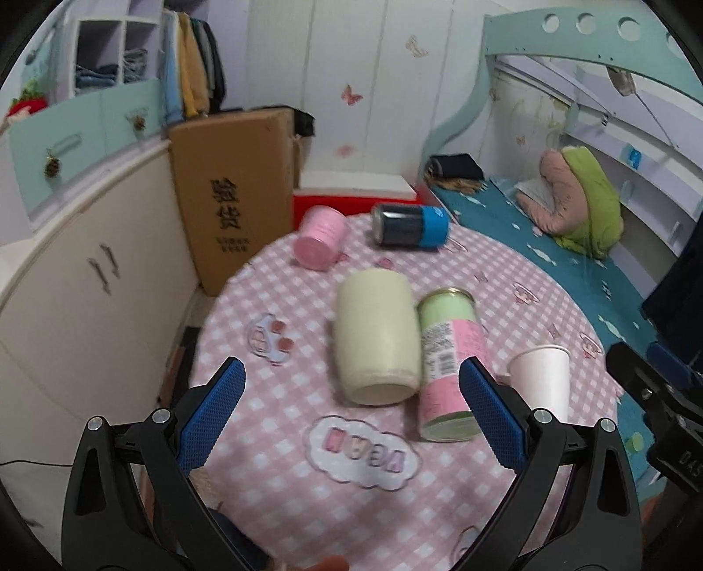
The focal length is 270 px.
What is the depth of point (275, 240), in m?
1.068
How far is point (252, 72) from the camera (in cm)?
111.0
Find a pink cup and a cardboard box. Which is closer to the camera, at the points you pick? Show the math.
Pink cup: pixel (323, 230), depth ≈ 33.9 cm
Cardboard box: pixel (233, 161), depth ≈ 82.5 cm
Compare the depths: 33.9 < 82.5
Closer to the camera: pink cup
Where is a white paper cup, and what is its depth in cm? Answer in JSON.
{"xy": [538, 371], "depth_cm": 19.3}
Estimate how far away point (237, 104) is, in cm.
117.7
